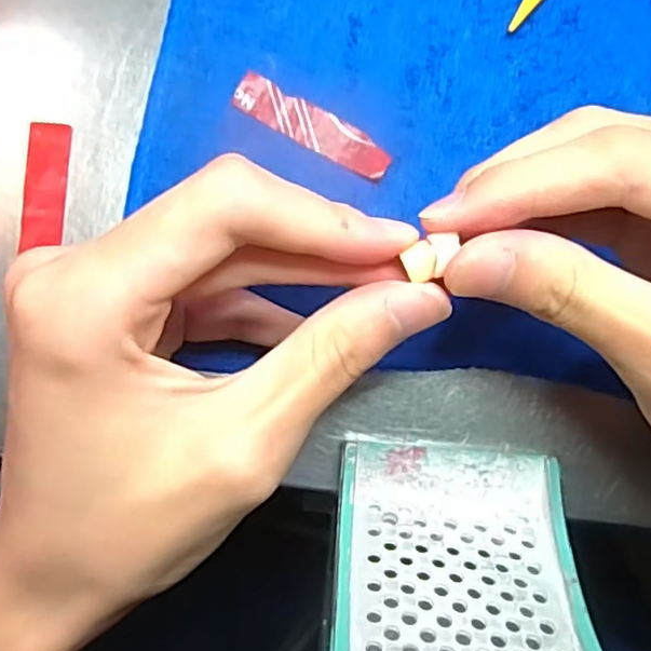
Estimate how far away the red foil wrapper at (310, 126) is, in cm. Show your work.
Opposite edges: (237, 86), (388, 169)
True size ≈ 6.1 cm
Size in the image = √((388 − 237)² + (169 − 86)²) = 172 px
Focal length ≈ 680 px
Depth = focal length × true size ÷ size in the image = 680 × 6.1 ÷ 172 = 24.1 cm
